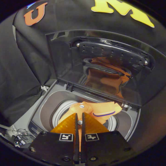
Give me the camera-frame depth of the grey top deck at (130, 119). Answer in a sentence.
The scene depth at the grey top deck at (130, 119) is 19.3 centimeters.
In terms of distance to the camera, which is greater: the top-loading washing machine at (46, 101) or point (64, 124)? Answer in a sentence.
Between the top-loading washing machine at (46, 101) and point (64, 124), the greater distance from the camera belongs to the top-loading washing machine at (46, 101).
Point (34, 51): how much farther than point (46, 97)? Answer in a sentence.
In this image, point (34, 51) is behind point (46, 97) by roughly 34.6 centimeters.
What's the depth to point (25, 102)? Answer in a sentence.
Along the camera's viewing axis, point (25, 102) is 85.9 centimeters out.
